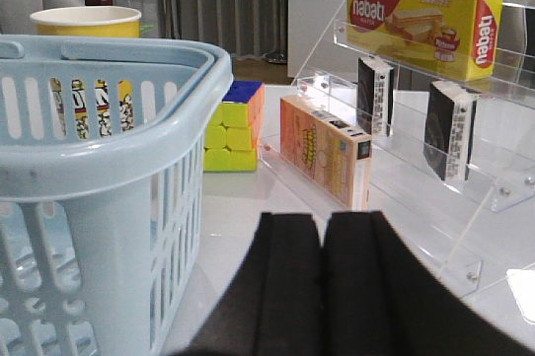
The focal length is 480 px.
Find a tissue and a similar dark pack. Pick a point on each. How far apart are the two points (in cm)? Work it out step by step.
Tissue: at (449, 131), depth ≈ 40.5 cm
Similar dark pack: at (373, 97), depth ≈ 48.9 cm
Difference across the image ≈ 6.1 cm
Depth difference = 48.9 - 40.5 = 8.4 cm
Total distance = √(difference across the image² + depth difference²) = √(6.1² + 8.4²) = 10.4 cm
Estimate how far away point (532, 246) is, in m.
0.47
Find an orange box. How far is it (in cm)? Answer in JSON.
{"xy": [321, 149], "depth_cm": 52.2}
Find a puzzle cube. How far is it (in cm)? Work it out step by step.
Location: (233, 127)
Edges: (229, 171), (241, 80)
Size in pixels = √((241 - 229)² + (171 - 80)²) = 92 px
True size ≈ 11.6 cm
Distance = focal length × true size / size in pixels = 480 × 11.6 / 92 = 60.5 cm
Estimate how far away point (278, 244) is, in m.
0.10
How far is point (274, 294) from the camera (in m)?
0.08
